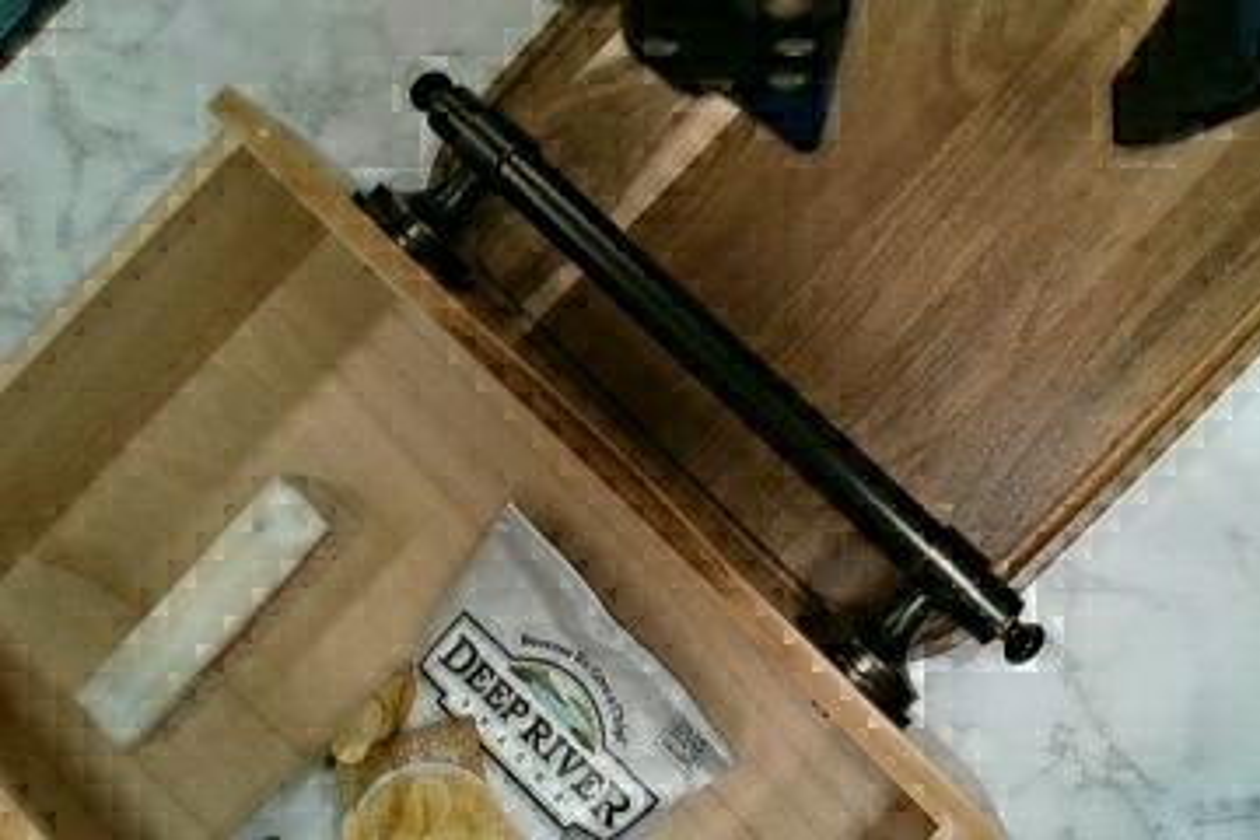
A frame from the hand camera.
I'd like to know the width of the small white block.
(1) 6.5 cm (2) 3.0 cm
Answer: (2) 3.0 cm
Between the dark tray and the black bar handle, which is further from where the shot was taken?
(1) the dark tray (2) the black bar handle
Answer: (1) the dark tray
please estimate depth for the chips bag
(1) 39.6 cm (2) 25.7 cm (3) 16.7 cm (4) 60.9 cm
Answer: (1) 39.6 cm
